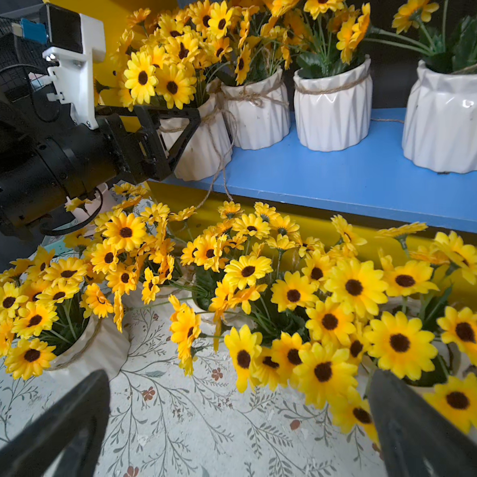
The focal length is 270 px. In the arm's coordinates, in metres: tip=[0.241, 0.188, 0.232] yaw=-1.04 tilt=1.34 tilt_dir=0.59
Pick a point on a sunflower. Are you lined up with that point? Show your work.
Sunflower: at (402, 348)
Spot straight below the gripper: below the picture
Gap right in the picture ~ 0.085 m
Gap up in the picture ~ 0.052 m
Picture right, in the arm's axes = (cos(yaw), sin(yaw)) = (cos(-1.04), sin(-1.04)) = (0.506, -0.862)
Picture up, in the arm's axes = (-sin(yaw), cos(yaw)) = (0.862, 0.506)
Move = gap right * picture right + gap up * picture up = 0.085 * (0.506, -0.862) + 0.052 * (0.862, 0.506) = (0.088, -0.047) m
Target = tip + move = (0.241, 0.188) + (0.088, -0.047) = (0.329, 0.141) m
Length of the move = sqrt(0.088**2 + (-0.047)**2) = 0.100 m
Lined up (within 0.02 m)? 0.100 >= 0.02, so no
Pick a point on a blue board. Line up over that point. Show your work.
Blue board: at (365, 179)
Spot straight below the gripper: below the picture
Gap right in the picture ~ 0.113 m
Gap up in the picture ~ 0.214 m
Picture right, in the arm's axes = (cos(yaw), sin(yaw)) = (cos(-1.04), sin(-1.04)) = (0.506, -0.862)
Picture up, in the arm's axes = (-sin(yaw), cos(yaw)) = (0.862, 0.506)
Move = gap right * picture right + gap up * picture up = 0.113 * (0.506, -0.862) + 0.214 * (0.862, 0.506) = (0.242, 0.011) m
Target = tip + move = (0.241, 0.188) + (0.242, 0.011) = (0.483, 0.199) m
Length of the move = sqrt(0.242**2 + 0.011**2) = 0.242 m
Lined up before moving (within 0.02 m)? 0.242 >= 0.02, so no
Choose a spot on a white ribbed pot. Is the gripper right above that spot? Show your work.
White ribbed pot: at (331, 115)
Spot straight below the gripper: below the picture
Gap right in the picture ~ 0.095 m
Gap up in the picture ~ 0.280 m
Picture right, in the arm's axes = (cos(yaw), sin(yaw)) = (cos(-1.04), sin(-1.04)) = (0.506, -0.862)
Picture up, in the arm's axes = (-sin(yaw), cos(yaw)) = (0.862, 0.506)
Move = gap right * picture right + gap up * picture up = 0.095 * (0.506, -0.862) + 0.280 * (0.862, 0.506) = (0.289, 0.060) m
Target = tip + move = (0.241, 0.188) + (0.289, 0.060) = (0.530, 0.248) m
Length of the move = sqrt(0.289**2 + 0.060**2) = 0.295 m
Lined up (within 0.02 m)? 0.295 >= 0.02, so no
